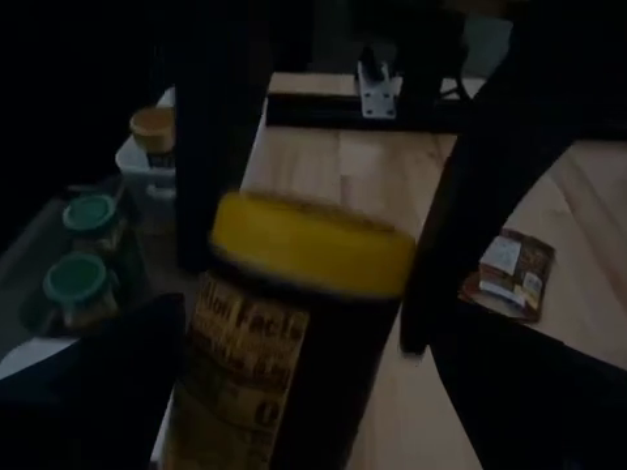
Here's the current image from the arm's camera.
Operator: For the tan lid at [152, 123] and the yellow lid at [311, 243] to be equally far from the camera by moving only the yellow lid at [311, 243], should the yellow lid at [311, 243] go away from the camera or toward the camera?
Robot: away from the camera
Operator: To tow the tan lid at [152, 123] further from the centre of the photo, which side of it should the rope be tied to, left or right?
Robot: left
Operator: If a robot misplaced the yellow lid at [311, 243] onto the tan lid at [152, 123]'s location, which direction in the image fixes it, right or left?
Robot: right
Operator: Suppose you tipped the photo onto its side so its top edge faced right. Which of the yellow lid at [311, 243] or the tan lid at [152, 123] would sit nearer the right edge?
Robot: the tan lid
